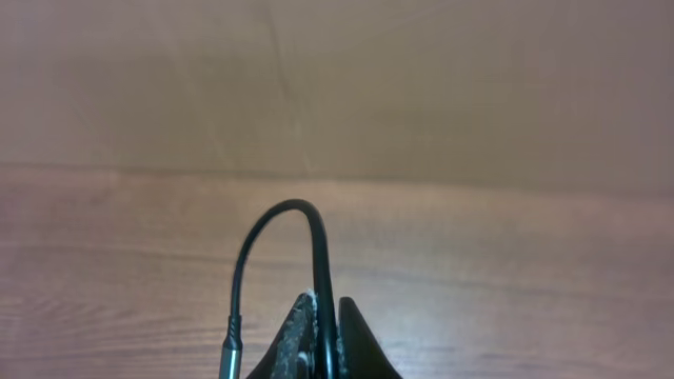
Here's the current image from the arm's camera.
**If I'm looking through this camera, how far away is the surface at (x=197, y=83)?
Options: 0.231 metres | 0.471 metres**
0.471 metres

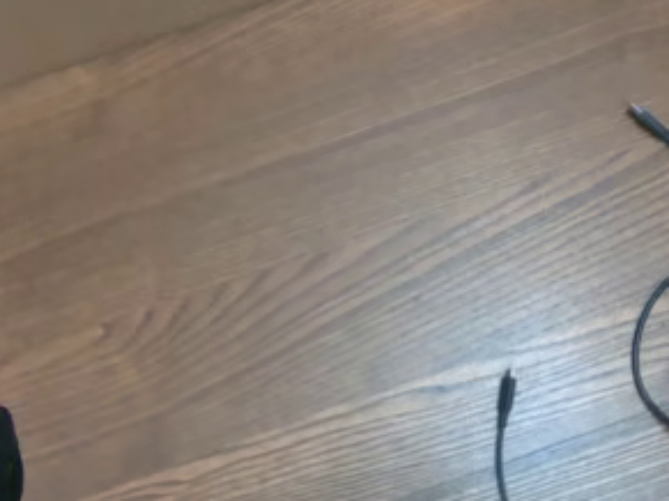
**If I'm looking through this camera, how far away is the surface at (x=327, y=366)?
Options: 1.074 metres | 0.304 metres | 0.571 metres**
0.571 metres

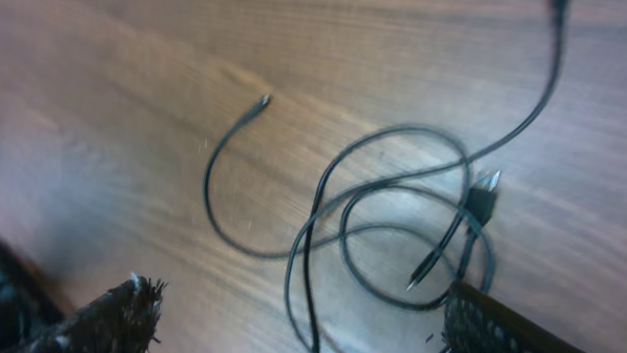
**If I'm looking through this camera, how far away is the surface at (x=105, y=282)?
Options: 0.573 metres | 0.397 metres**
0.397 metres

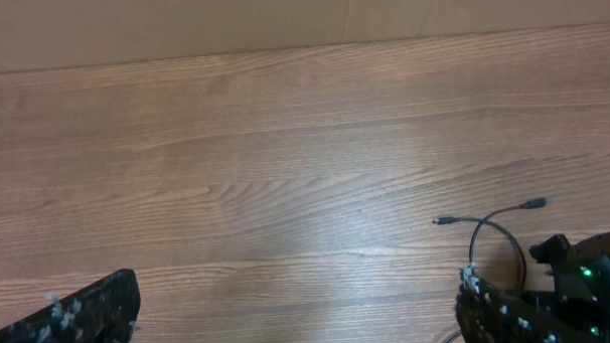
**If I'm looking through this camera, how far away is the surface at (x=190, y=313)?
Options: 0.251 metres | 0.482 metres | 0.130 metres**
0.482 metres

